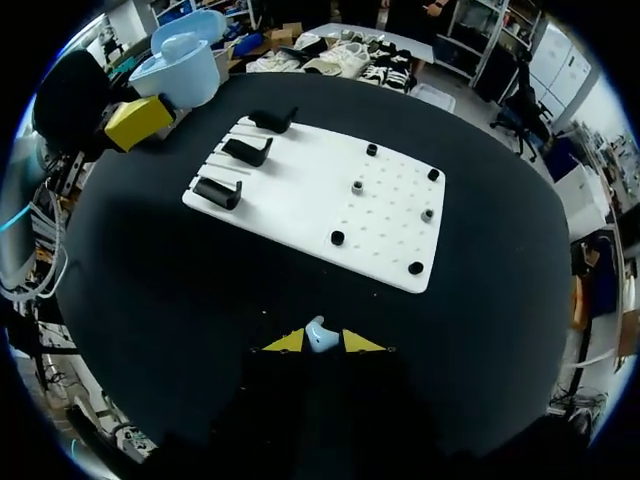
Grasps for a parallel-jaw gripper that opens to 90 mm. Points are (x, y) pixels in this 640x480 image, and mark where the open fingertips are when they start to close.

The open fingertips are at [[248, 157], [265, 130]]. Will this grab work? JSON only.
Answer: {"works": false, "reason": "finger_hits_object"}

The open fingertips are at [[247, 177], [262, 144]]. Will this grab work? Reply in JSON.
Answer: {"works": true}

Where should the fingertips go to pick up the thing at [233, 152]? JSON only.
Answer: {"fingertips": [[241, 173], [256, 146]]}

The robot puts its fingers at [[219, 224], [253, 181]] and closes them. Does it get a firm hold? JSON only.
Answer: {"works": true}

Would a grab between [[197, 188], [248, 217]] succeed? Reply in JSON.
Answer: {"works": true}

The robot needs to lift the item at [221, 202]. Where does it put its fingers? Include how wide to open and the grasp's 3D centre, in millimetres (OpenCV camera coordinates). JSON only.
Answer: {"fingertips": [[213, 216], [231, 182]], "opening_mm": 44, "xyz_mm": [-112, -57, 209]}

